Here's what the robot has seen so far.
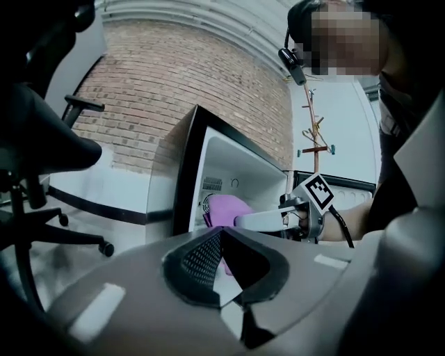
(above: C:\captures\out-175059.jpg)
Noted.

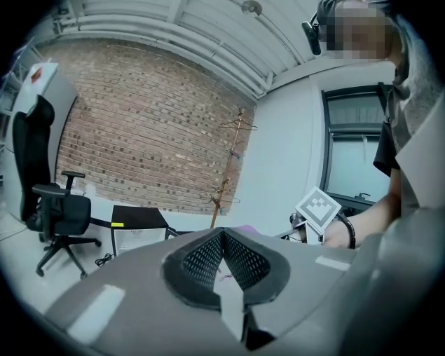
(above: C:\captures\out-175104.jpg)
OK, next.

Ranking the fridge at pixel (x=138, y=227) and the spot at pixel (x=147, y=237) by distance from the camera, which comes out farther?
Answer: spot at pixel (x=147, y=237)
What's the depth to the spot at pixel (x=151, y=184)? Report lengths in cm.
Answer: 112.5
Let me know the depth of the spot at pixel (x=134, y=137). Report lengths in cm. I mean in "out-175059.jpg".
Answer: 60.2
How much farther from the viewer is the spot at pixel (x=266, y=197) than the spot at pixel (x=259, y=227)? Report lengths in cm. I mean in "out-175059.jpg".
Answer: 26.2
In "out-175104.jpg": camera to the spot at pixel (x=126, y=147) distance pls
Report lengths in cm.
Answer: 92.4
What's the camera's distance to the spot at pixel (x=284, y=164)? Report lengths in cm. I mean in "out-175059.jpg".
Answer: 127.9
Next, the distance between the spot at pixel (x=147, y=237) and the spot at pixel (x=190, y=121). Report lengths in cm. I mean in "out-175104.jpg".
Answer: 138.8
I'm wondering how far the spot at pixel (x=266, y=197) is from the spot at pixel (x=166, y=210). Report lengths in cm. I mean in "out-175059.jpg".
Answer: 38.7
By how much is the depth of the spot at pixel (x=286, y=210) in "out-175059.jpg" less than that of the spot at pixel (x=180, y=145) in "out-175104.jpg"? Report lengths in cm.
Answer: 109.2
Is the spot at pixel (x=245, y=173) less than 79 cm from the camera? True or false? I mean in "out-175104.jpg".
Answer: False.
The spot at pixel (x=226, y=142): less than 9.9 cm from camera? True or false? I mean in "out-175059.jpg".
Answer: False.
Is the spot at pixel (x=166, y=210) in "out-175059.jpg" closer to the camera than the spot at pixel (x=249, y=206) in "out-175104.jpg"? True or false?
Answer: True.
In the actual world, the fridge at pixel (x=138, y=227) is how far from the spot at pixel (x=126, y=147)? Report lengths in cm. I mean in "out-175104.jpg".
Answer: 91.0
